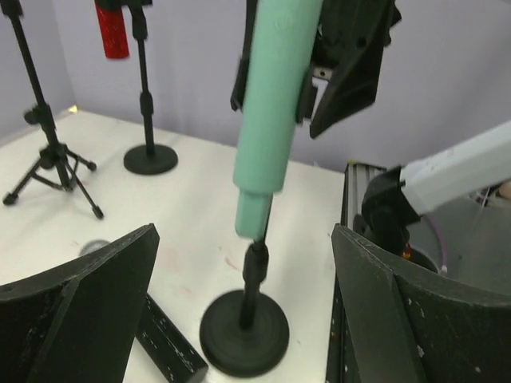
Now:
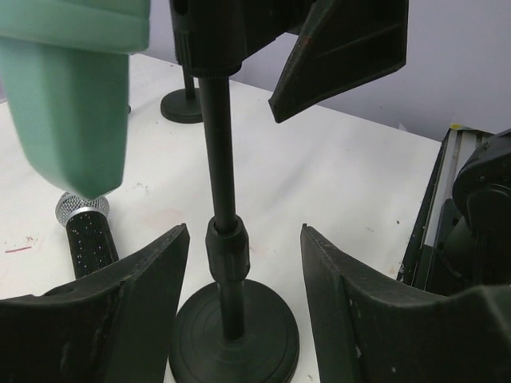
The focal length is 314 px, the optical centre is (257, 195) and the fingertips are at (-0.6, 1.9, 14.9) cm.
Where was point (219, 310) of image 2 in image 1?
[236, 309]
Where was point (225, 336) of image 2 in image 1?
[241, 326]
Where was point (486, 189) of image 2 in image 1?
[378, 210]
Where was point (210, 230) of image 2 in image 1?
[249, 251]
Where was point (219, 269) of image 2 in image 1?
[251, 277]
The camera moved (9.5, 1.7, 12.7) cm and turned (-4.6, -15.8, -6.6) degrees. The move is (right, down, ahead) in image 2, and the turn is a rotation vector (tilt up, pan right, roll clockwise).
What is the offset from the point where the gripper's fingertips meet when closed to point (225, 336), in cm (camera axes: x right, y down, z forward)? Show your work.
In image 1: (241, 326)
Lens distortion: small
Corrected for the turn = (241, 326) rotated by (4.6, 15.8, 6.6) degrees = (314, 302)
Shift in x = 314 - 225 = 89 px
Pixels from centre = 314 - 257 = 57 px
Depth = (focal length * move right - pixels from centre * move ahead) / shift = (314 * 9.5 - 57 * 12.7) / 89 = (2983 - 723.9) / 89 = 2259.1 / 89 = 25.4 cm
Right of the camera = (x - centre x) * depth / focal length = (225 - 257) * 25.4 / 314 = -2.6 cm
Down from the camera = (y - centre y) * depth / focal length = (336 - 195) * 25.4 / 314 = 11.4 cm
Offset = (right, down, depth) - fingertips = (-2.6, 11.4, 25.4) - (-0.6, 1.9, 14.9) = (-2.0, 9.5, 10.5) cm
Would the fingertips close on that exact spot? no
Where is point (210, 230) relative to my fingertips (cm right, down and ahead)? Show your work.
In image 1: (249, 251)
Lens distortion: small
Corrected for the turn = (249, 251) rotated by (4.6, 15.8, 6.6) degrees = (332, 230)
Shift in x = 332 - 210 = 122 px
Pixels from centre = 332 - 257 = 75 px
Depth = (focal length * move right - pixels from centre * move ahead) / shift = (314 * 9.5 - 75 * 12.7) / 122 = (2983 - 952.5) / 122 = 2030.5 / 122 = 16.6 cm
Right of the camera = (x - centre x) * depth / focal length = (210 - 257) * 16.6 / 314 = -2.5 cm
Down from the camera = (y - centre y) * depth / focal length = (230 - 195) * 16.6 / 314 = 1.9 cm
Offset = (right, down, depth) - fingertips = (-2.5, 1.9, 16.6) - (-0.6, 1.9, 14.9) = (-1.9, 0.0, 1.7) cm
Would the fingertips close on that exact spot? maybe
